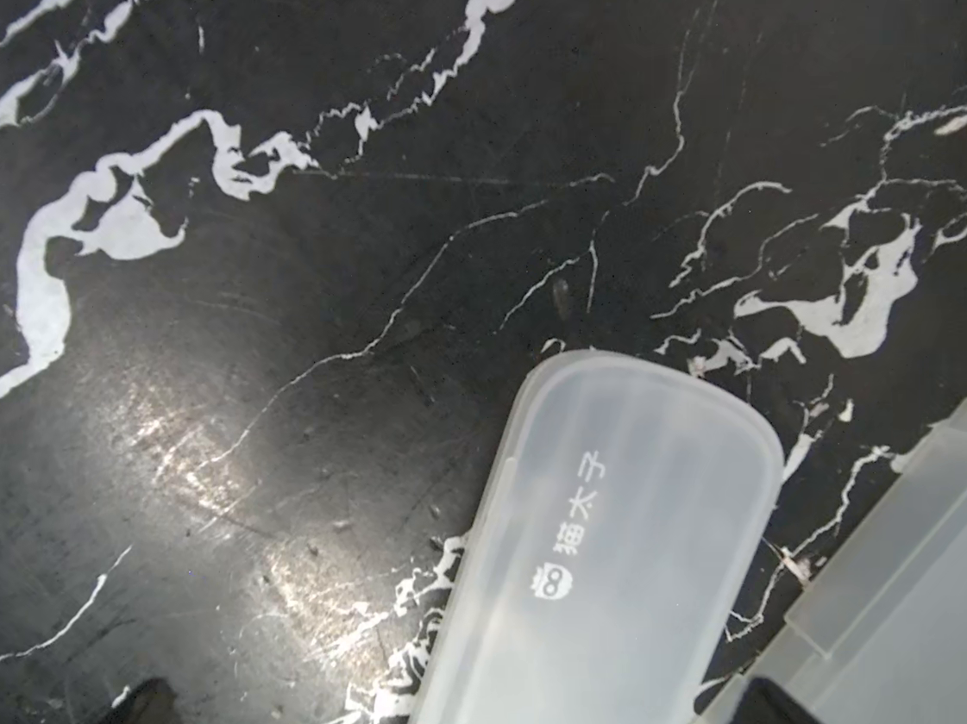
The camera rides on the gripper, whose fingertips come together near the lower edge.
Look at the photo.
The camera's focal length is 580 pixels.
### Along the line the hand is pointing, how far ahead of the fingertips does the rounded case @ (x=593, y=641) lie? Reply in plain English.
About 47 mm along the axis.

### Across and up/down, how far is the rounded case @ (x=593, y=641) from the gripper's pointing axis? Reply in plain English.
The gripper should go 36 mm right and 41 mm down.

